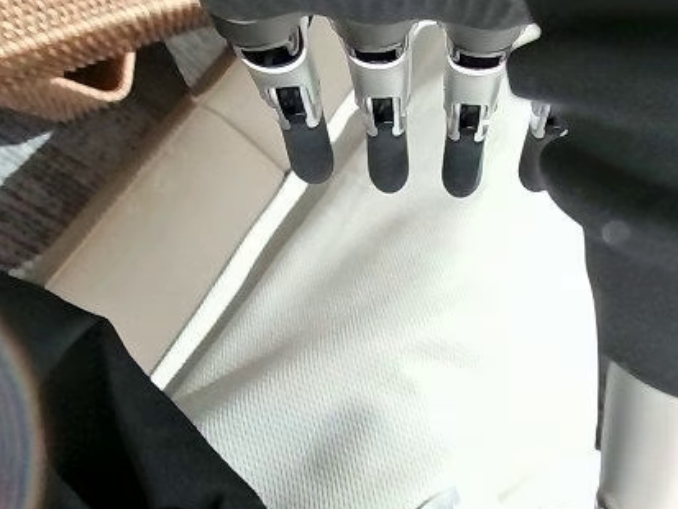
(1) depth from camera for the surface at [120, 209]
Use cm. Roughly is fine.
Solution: 41 centimetres.
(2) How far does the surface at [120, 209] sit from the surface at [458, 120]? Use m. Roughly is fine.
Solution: approx 0.31 metres
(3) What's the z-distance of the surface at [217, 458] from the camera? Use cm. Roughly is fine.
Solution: I'd estimate 29 centimetres.
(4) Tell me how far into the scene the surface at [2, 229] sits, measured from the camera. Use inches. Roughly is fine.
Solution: I'd estimate 21 inches.
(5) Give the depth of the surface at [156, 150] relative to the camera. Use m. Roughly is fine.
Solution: 0.44 metres.
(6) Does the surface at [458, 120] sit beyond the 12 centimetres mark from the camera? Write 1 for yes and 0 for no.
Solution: 1
